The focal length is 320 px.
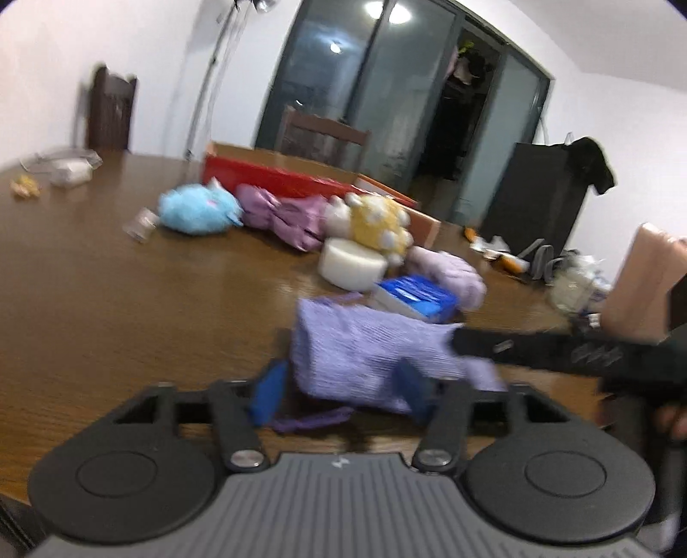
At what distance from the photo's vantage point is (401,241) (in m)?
0.319

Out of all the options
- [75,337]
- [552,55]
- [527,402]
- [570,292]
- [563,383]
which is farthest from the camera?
[552,55]

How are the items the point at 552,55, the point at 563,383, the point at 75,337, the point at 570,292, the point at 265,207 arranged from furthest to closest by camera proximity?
1. the point at 552,55
2. the point at 570,292
3. the point at 265,207
4. the point at 563,383
5. the point at 75,337

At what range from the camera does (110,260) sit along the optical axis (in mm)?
214

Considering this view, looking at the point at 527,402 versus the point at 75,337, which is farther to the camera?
the point at 75,337

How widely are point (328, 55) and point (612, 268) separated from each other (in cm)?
277.7

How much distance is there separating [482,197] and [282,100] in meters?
1.902

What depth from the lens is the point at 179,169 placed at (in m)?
0.562

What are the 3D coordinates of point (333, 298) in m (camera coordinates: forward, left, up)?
(0.279, 0.008, -0.008)

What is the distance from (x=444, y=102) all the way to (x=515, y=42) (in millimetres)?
948

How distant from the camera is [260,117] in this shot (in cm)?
177.8

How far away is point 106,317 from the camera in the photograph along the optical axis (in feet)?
0.528

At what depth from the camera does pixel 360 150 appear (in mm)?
1379

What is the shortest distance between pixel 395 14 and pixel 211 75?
4.558 ft

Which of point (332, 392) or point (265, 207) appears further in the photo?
point (265, 207)

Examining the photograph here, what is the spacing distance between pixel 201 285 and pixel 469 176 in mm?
2747

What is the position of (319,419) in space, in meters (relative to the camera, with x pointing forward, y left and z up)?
(0.153, 0.012, -0.066)

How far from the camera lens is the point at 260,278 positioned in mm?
271

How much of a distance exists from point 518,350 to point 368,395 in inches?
3.25

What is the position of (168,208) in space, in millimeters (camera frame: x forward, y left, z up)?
(290, 180, 83)

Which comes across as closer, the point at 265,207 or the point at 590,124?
the point at 265,207

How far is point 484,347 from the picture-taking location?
0.164m

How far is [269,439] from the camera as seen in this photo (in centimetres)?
13.6
